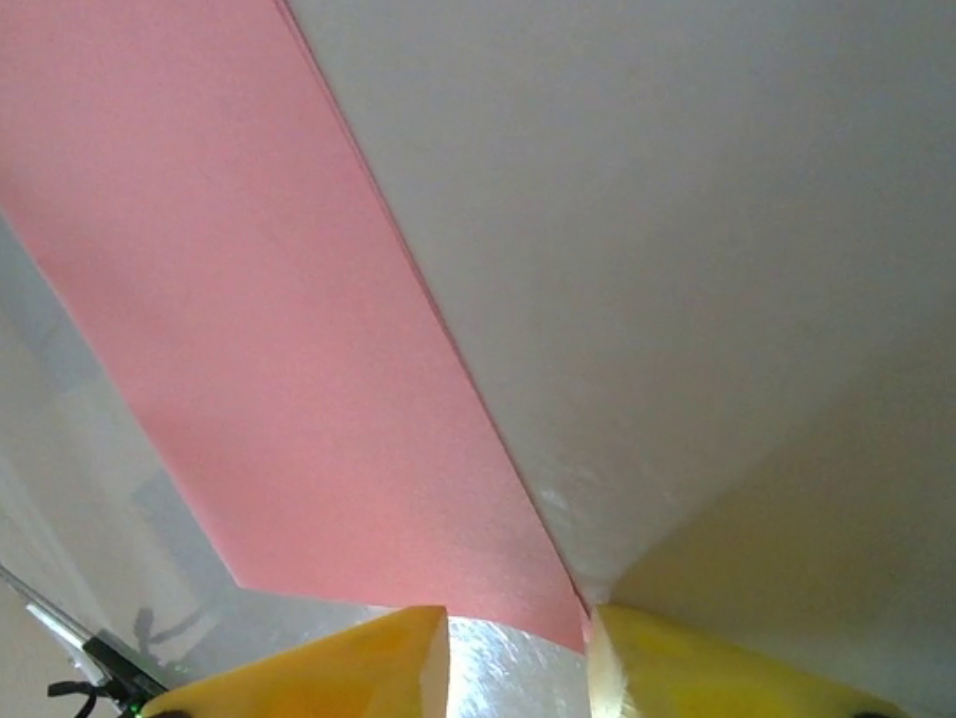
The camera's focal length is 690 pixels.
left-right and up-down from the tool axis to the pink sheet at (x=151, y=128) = left 0.05 m, then up 0.06 m
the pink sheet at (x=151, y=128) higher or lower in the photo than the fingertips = higher
